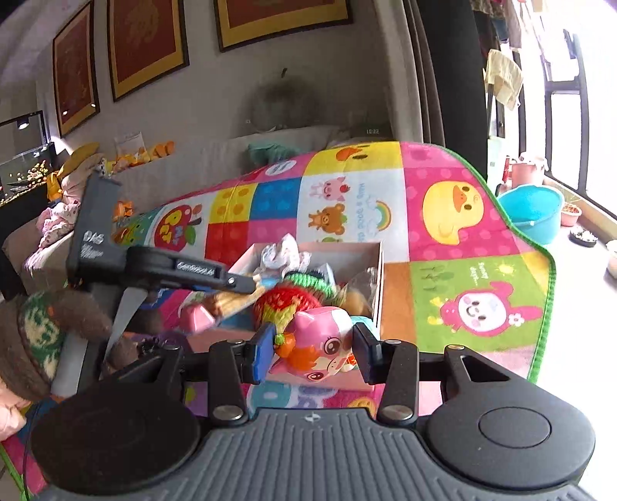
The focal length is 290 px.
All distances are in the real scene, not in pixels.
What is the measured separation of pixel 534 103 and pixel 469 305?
3.29m

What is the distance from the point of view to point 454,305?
348mm

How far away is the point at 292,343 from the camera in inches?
5.10

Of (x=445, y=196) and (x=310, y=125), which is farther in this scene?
(x=310, y=125)

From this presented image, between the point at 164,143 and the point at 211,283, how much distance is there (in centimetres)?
160.6

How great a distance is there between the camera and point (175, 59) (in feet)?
3.99

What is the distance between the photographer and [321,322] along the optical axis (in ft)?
0.44

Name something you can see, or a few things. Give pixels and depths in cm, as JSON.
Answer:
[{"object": "pink cartoon pig toy", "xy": [324, 343], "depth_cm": 12.9}, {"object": "sofa", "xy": [184, 169], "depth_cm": 129.7}, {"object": "red knitted strawberry", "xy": [281, 305], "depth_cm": 26.8}, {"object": "blue basin", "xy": [534, 212], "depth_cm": 97.2}]

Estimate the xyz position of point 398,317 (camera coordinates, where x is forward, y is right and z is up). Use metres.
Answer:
(0.354, 0.109, -0.073)

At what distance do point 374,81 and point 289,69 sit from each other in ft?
1.35

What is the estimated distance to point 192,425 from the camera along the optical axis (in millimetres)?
49

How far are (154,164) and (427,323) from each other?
1.57 meters

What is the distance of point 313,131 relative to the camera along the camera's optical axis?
1.12 m

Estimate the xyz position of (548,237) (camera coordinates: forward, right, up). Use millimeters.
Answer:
(844, 919, 91)

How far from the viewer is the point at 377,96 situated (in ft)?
3.75

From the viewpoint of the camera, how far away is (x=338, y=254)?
16.33 inches

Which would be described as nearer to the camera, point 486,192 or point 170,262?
point 170,262

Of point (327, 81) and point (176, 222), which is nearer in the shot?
point (176, 222)
